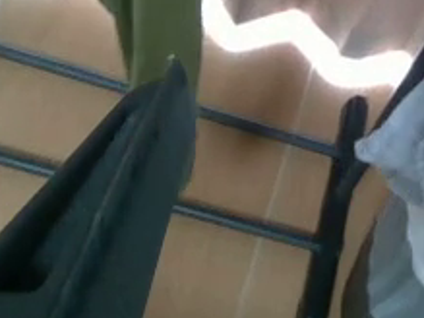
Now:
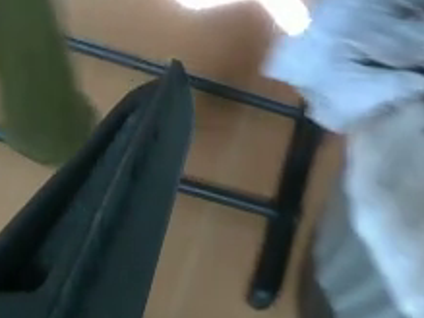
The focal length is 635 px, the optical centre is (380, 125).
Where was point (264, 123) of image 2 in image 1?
[305, 161]
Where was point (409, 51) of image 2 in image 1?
out of view
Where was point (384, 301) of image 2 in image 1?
out of view
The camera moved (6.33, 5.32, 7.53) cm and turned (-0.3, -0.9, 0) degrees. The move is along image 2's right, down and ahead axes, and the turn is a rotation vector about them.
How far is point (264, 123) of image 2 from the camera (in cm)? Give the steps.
In image 1: (305, 161)
Lens distortion: small
With the camera's turn undone = (305, 161) rotated by (0.3, 0.9, 0) degrees = (315, 158)
Shift in x = 315 - 264 = 51 px
Pixels from centre = 315 - 380 = -65 px
Depth = (focal length * move right - pixels from centre * move ahead) / shift = (635 * 6.33 - (-65) * 7.53) / 51 = (4019.55 - (-489.45)) / 51 = 4509 / 51 = 88.4 cm
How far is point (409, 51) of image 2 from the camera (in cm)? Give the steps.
In image 1: out of view, so can't triangulate
Depth by eye ~ 36.3 cm
